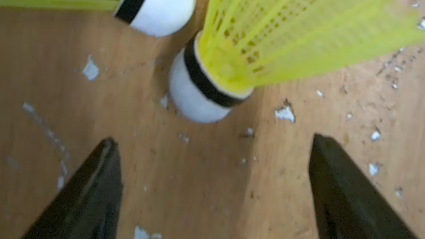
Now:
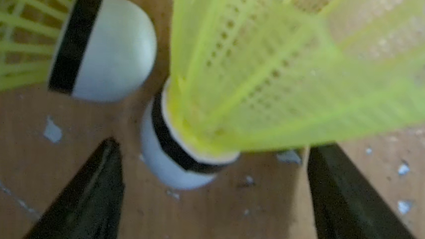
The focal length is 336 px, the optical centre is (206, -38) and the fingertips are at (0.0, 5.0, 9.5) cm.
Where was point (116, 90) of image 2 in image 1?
[164, 26]
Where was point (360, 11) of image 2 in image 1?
out of view
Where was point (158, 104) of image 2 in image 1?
[191, 47]
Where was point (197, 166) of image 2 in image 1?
[217, 96]
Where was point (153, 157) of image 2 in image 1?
[180, 89]
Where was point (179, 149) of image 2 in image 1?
[205, 80]
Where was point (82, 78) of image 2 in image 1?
[142, 9]
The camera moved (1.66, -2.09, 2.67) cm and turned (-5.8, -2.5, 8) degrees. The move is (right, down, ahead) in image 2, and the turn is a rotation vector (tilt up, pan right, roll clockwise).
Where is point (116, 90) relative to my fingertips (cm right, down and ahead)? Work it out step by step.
In image 1: (164, 26)
Lens distortion: small
With the camera's turn undone = (164, 26) rotated by (5.8, 2.5, -8) degrees = (186, -5)
Disparity in y = -5 − 90 = -95 px
Pixels from centre = -5 − (-38) = 33 px
Depth = (focal length × move down − pixels from centre × move ahead) ÷ disparity = (336 × (-2.09) − 33 × 2.67) ÷ (-95) = (-702.24 − 88.11) ÷ (-95) = -790.35 ÷ (-95) = 8.3 cm
Right of the camera ≈ -2.2 cm
Down from the camera ≈ 3.0 cm
Offset = (right, down, depth) − fingertips = (-2.2, 3.0, 8.3) − (0.0, 5.0, 9.5) = (-2.2, -2.0, -1.2) cm
If I closed now, would that point be between the fingertips? no
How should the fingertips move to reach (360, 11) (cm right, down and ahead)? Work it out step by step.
In image 1: out of view, so can't triangulate
Depth by eye ≈ 9.4 cm
Right of the camera = (x − centre x) × depth ÷ focal length = (360 − 206) × 9.4 ÷ 336 = 4.3 cm
Down from the camera = (y − centre y) × depth ÷ focal length = (11 − (-38)) × 9.4 ÷ 336 = 1.4 cm
Offset = (right, down, depth) − fingertips = (4.3, 1.4, 9.4) − (0.0, 5.0, 9.5) = (4.3, -3.6, -0.1) cm
If I closed now, would that point be between the fingertips? no
